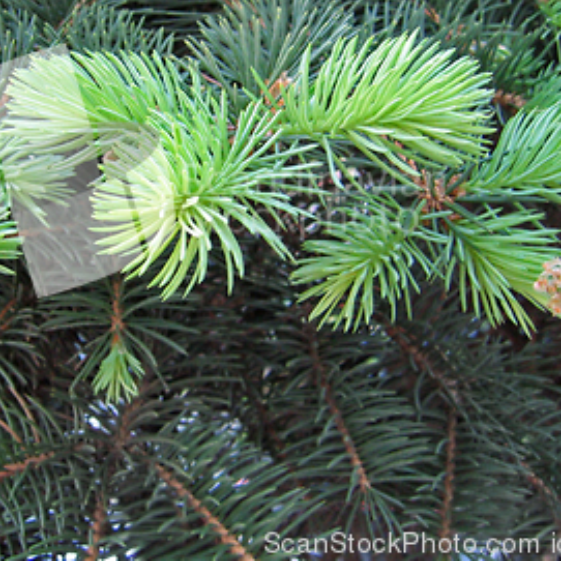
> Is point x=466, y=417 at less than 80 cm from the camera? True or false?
True
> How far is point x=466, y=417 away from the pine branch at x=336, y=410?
54 mm
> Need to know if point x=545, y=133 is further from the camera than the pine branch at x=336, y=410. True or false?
False
